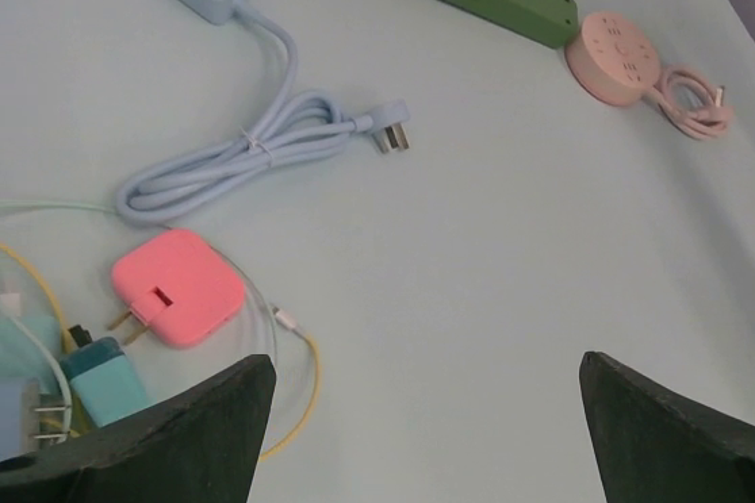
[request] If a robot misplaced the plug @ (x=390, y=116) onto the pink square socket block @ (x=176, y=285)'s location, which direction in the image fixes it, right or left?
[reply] right
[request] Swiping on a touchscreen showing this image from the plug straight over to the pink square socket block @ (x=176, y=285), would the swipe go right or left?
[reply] left
